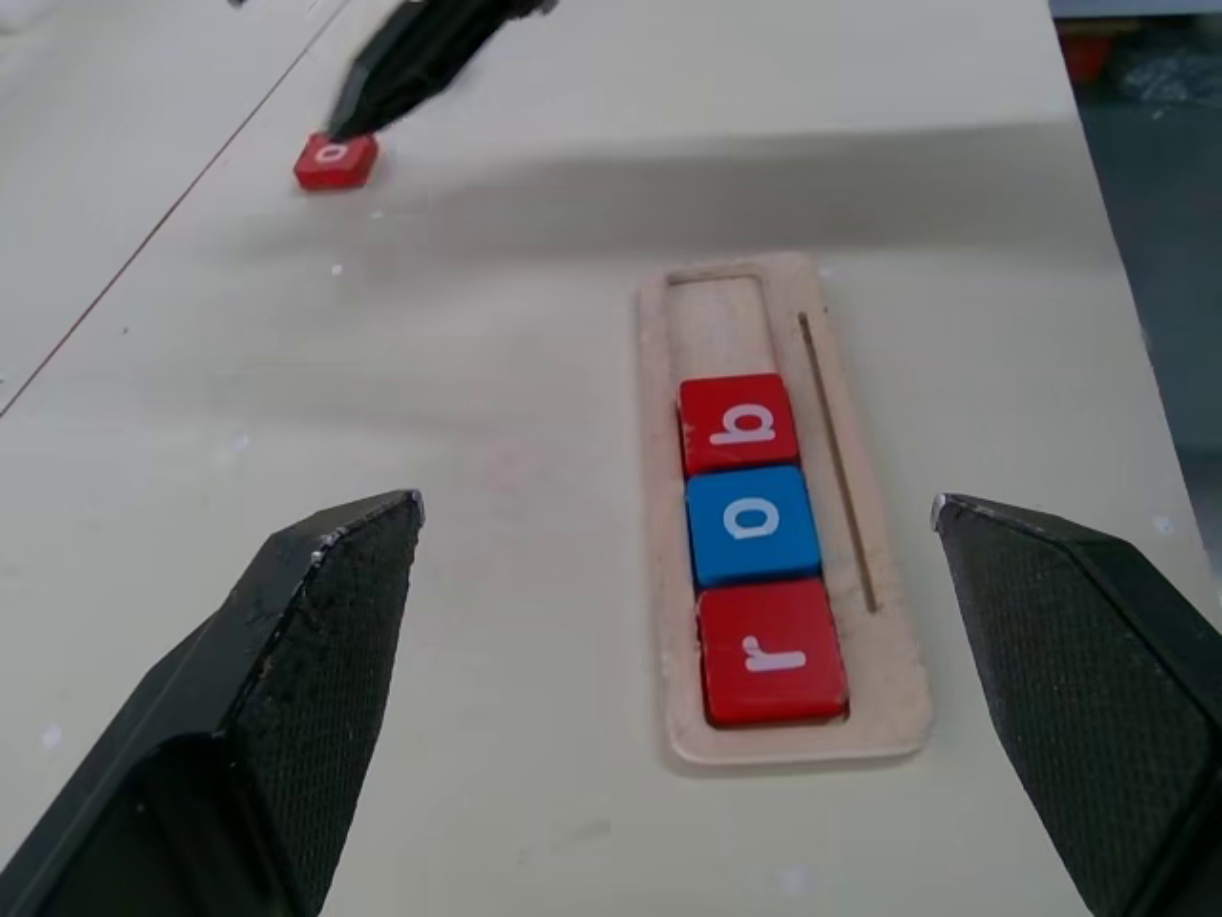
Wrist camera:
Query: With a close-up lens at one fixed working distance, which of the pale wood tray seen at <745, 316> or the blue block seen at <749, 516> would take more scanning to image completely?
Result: The pale wood tray.
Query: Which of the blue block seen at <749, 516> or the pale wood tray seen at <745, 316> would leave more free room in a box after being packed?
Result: The blue block.
